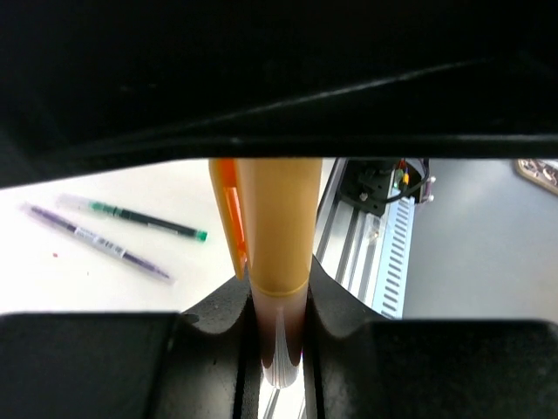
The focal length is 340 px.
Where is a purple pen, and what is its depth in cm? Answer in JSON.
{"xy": [85, 236], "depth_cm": 30.8}
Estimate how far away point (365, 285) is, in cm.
39.2
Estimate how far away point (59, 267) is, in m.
0.291
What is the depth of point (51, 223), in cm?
30.8
